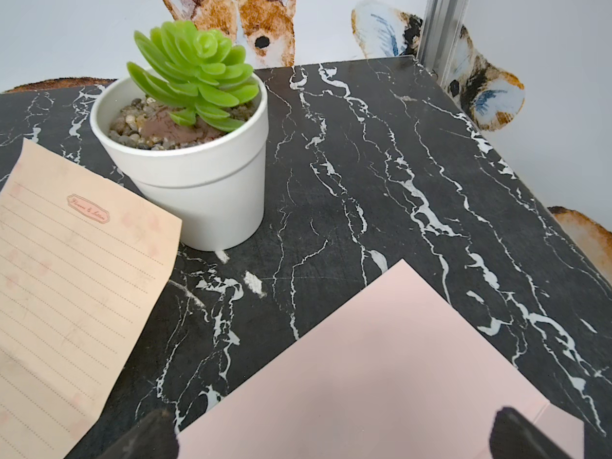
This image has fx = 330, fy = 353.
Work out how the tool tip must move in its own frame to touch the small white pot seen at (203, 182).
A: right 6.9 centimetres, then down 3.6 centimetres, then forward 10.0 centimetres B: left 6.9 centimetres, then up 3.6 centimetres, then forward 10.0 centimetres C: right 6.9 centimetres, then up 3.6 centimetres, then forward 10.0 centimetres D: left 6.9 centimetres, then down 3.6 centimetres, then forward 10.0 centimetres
B: left 6.9 centimetres, then up 3.6 centimetres, then forward 10.0 centimetres
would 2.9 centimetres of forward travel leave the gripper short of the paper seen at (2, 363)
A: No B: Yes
B: Yes
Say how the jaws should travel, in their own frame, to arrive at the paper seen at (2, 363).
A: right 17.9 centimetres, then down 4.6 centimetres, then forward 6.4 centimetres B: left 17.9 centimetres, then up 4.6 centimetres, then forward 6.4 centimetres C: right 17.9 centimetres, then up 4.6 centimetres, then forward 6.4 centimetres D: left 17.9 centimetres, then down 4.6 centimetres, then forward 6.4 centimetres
D: left 17.9 centimetres, then down 4.6 centimetres, then forward 6.4 centimetres
